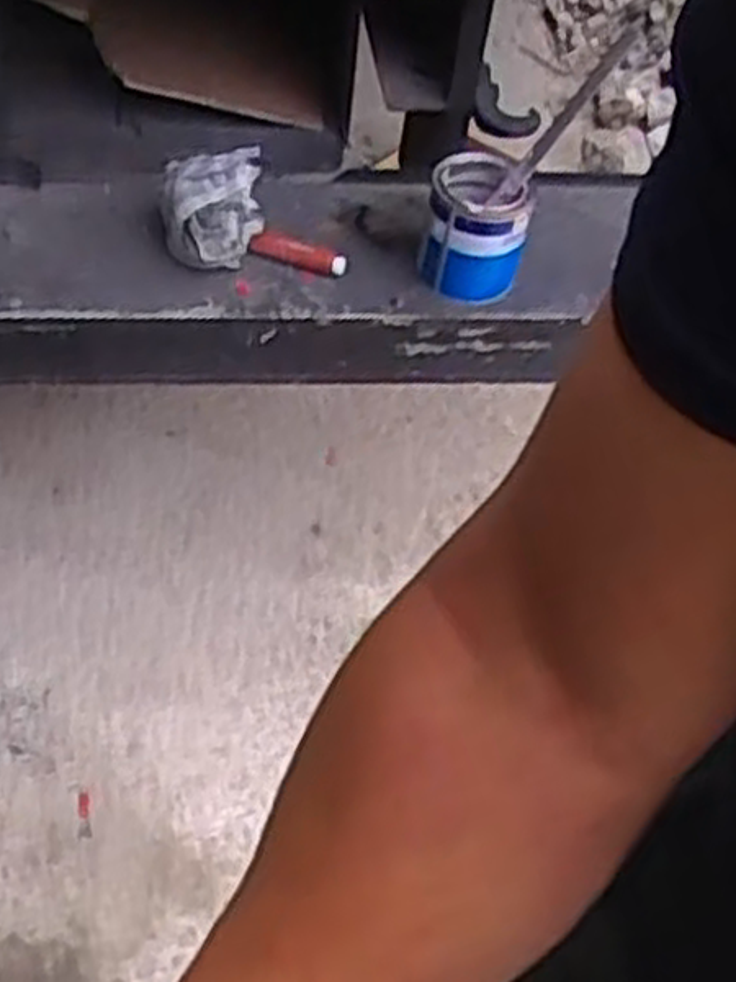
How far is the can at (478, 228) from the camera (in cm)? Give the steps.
Edges: (476, 149), (476, 304)
Physical size ≈ 16.3 cm
Size in pixels = 304 - 149 = 155 px
Focal length ≈ 1210 px
Distance from the camera = focal length × physical size / size in pixels = 1210 × 16.3 / 155 = 127.2 cm
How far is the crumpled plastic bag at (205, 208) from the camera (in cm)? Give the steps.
Edges: (211, 154), (211, 271)
Physical size ≈ 12.4 cm
Size in pixels = 271 - 154 = 117 px
Distance from the camera = focal length × physical size / size in pixels = 1210 × 12.4 / 117 = 128.2 cm
